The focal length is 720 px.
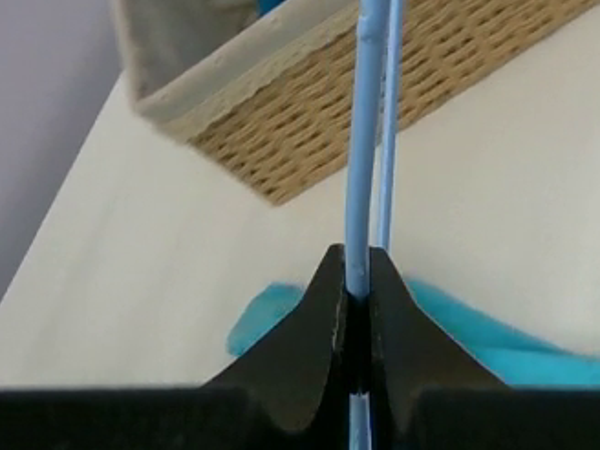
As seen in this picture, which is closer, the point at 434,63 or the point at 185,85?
the point at 185,85

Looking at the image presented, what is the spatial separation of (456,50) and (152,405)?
21.58 inches

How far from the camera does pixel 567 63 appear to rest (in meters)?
0.541

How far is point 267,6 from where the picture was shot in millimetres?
677

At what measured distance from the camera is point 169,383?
0.639 m

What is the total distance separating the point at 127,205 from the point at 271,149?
24.1 centimetres

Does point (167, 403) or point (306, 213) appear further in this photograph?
point (306, 213)

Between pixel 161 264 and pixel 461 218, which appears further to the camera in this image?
pixel 161 264

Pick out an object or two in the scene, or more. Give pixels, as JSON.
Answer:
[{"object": "thin light-blue wire hanger", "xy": [366, 128]}]

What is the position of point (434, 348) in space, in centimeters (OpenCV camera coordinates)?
(1.7, 1.6, 9.2)

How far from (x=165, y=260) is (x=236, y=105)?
0.744 feet

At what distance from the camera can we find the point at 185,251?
0.692 m

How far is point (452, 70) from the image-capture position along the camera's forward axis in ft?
1.848

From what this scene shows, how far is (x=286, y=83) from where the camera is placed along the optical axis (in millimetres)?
529

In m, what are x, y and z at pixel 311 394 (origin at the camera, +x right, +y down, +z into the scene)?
(0.001, 0.018, 0.079)

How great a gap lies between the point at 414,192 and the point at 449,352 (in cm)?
49.1

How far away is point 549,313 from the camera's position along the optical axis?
47.5 centimetres

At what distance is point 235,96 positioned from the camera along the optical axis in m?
0.519
